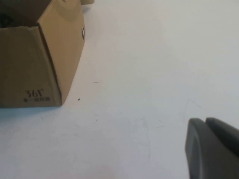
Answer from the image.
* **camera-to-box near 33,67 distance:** 0.27 meters
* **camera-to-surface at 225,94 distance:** 0.32 meters
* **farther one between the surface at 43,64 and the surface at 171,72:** the surface at 171,72
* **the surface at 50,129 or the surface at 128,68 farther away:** the surface at 128,68
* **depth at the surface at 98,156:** 0.26 meters
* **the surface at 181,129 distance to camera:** 0.28 meters
